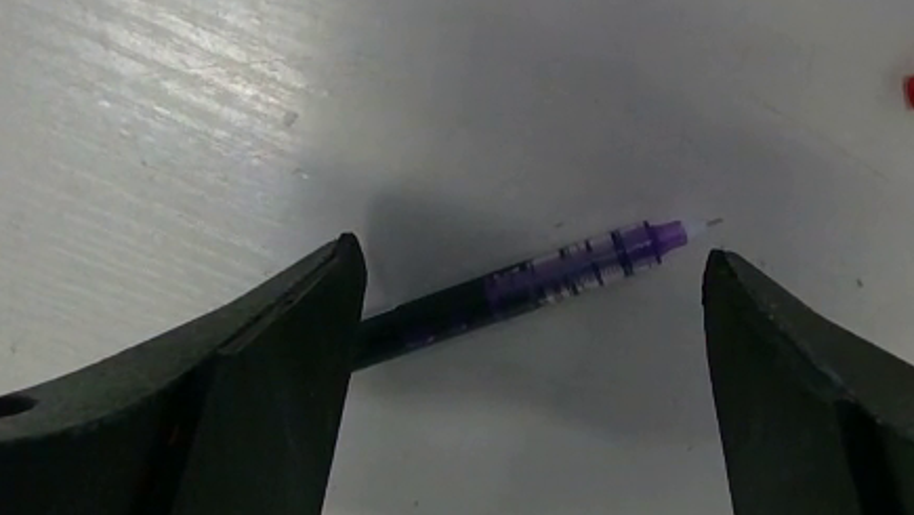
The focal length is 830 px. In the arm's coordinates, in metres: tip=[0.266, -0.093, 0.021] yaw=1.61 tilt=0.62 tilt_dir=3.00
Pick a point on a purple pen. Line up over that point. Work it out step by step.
Purple pen: at (608, 257)
Spot straight below the gripper: (528, 238)
Error right in the image ≈ 0.015 m
Error up in the image ≈ -0.003 m
Image right, in the arm's axes = (cos(yaw), sin(yaw)) = (cos(1.61), sin(1.61)) = (-0.039, 0.999)
Image up, in the arm's axes = (-sin(yaw), cos(yaw)) = (-0.999, -0.039)
Move = error right * image right + error up * image up = 0.015 * (-0.039, 0.999) + (-0.003) * (-0.999, -0.039) = (0.002, 0.015) m
Target = tip + move = (0.266, -0.093) + (0.002, 0.015) = (0.268, -0.078) m
Length of the move = sqrt(0.002^2 + 0.015^2) = 0.015 m
Lined up already (within 0.02 m)? 0.015 < 0.02, so yes
